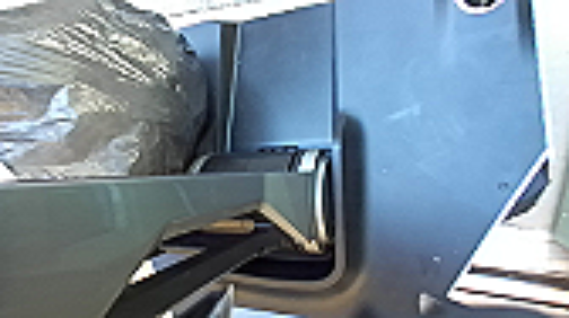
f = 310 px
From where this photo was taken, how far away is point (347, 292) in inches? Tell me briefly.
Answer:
Looks like 15 inches.
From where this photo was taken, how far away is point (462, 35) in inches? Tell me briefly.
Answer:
Looks like 14 inches.
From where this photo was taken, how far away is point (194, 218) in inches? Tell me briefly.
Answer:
Looks like 7 inches.
